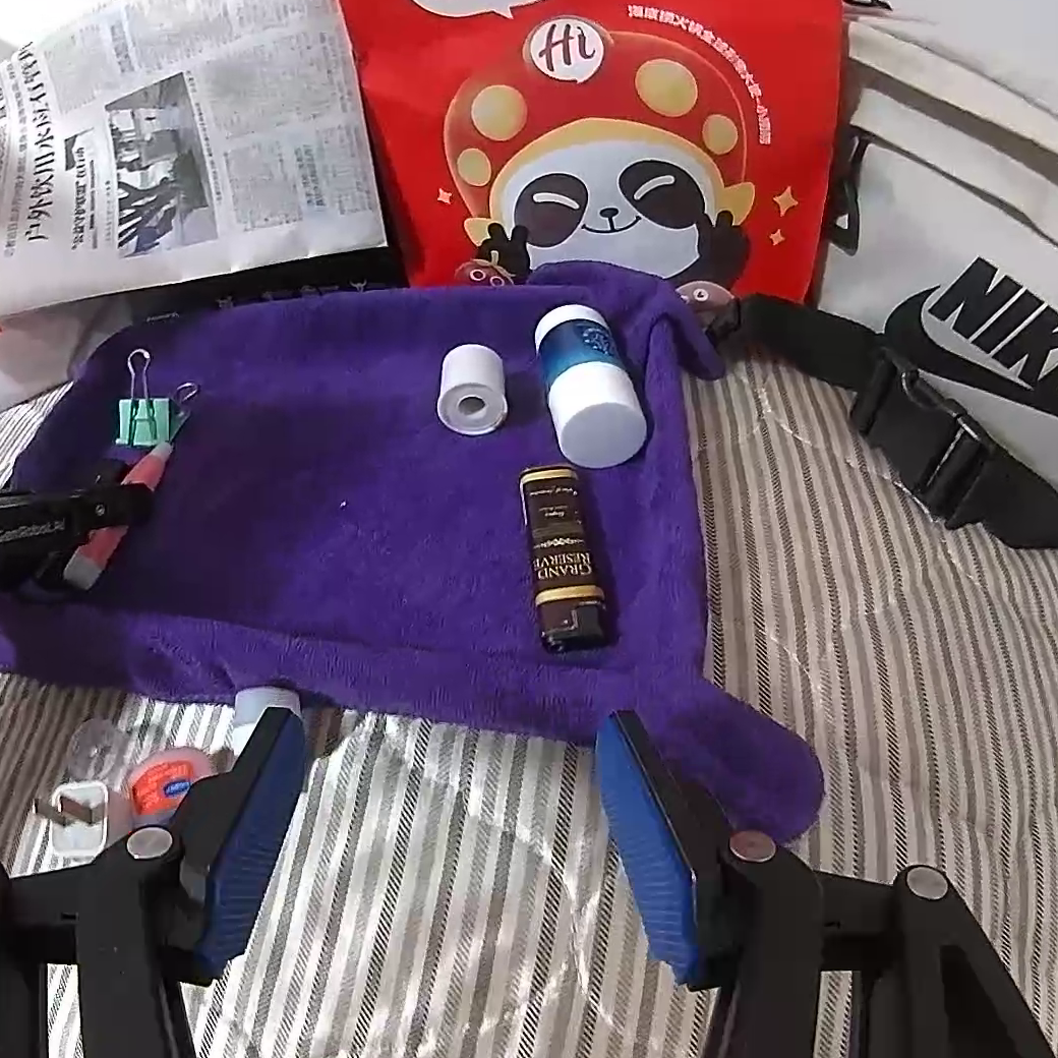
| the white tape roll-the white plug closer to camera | The white plug. |
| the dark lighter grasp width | 1 inch. |
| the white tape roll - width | 1 inch. |
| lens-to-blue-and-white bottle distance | 9 inches. |
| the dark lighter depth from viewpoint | 8 inches. |
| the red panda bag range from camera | 8 inches. |
